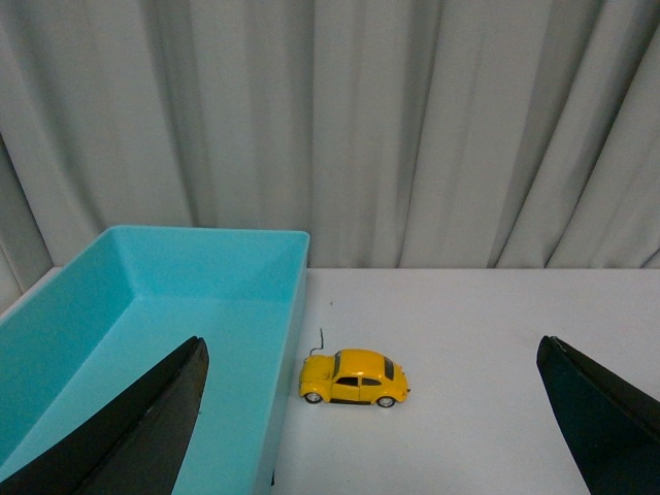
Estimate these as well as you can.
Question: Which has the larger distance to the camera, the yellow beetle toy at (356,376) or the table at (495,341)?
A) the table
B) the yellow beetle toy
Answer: A

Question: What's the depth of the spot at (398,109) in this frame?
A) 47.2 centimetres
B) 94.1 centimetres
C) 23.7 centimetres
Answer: A

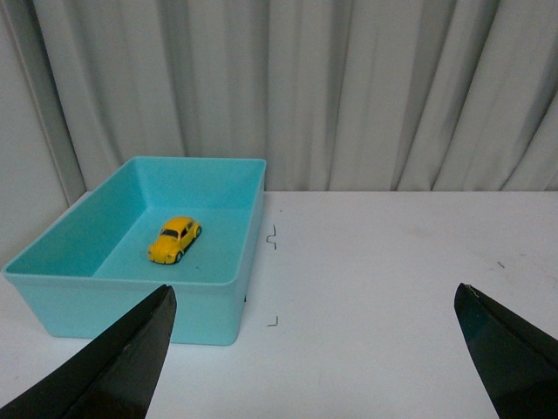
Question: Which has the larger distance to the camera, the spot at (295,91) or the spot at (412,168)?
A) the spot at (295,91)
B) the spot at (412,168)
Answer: B

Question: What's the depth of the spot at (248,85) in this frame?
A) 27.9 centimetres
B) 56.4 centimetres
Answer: B

